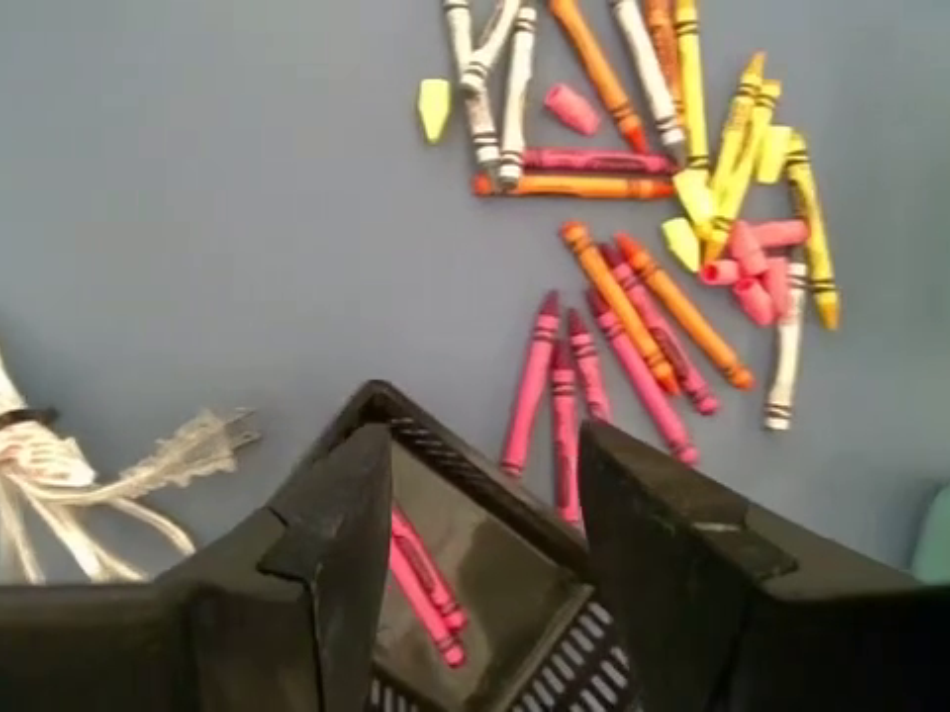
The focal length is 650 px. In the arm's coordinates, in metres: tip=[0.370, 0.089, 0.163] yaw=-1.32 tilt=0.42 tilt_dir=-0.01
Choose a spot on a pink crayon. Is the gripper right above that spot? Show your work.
Pink crayon: at (650, 392)
Spot straight below the gripper: (413, 423)
Offset right in the image: about 0.111 m
Offset up in the image: about 0.010 m
Image right, in the arm's axes = (cos(yaw), sin(yaw)) = (cos(-1.32), sin(-1.32)) = (0.248, -0.969)
Image up, in the arm's axes = (-sin(yaw), cos(yaw)) = (0.969, 0.248)
Move = offset right * image right + offset up * image up = 0.111 * (0.248, -0.969) + 0.010 * (0.969, 0.248) = (0.037, -0.105) m
New position = tip + move = (0.370, 0.089) + (0.037, -0.105) = (0.407, -0.016) m
Length of the move = sqrt(0.037^2 + (-0.105)^2) = 0.111 m
Lined up (within 0.02 m)? 0.111 >= 0.02, so no
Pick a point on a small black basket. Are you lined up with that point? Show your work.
Small black basket: at (549, 665)
Spot straight below the gripper: (413, 423)
Offset right in the image: about 0.063 m
Offset up in the image: about -0.107 m
Image right, in the arm's axes = (cos(yaw), sin(yaw)) = (cos(-1.32), sin(-1.32)) = (0.248, -0.969)
Image up, in the arm's axes = (-sin(yaw), cos(yaw)) = (0.969, 0.248)
Move = offset right * image right + offset up * image up = 0.063 * (0.248, -0.969) + (-0.107) * (0.969, 0.248) = (-0.088, -0.088) m
New position = tip + move = (0.370, 0.089) + (-0.088, -0.088) = (0.282, 0.001) m
Length of the move = sqrt((-0.088)^2 + (-0.088)^2) = 0.124 m
Lined up (within 0.02 m)? 0.124 >= 0.02, so no
